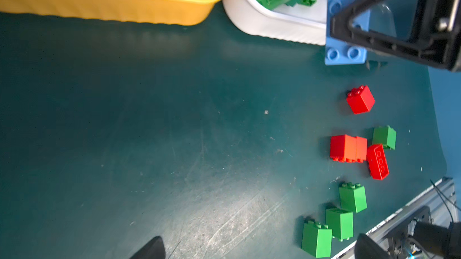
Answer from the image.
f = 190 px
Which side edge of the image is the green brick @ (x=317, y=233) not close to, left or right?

Left.

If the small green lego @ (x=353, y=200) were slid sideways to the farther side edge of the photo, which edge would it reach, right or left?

Left.

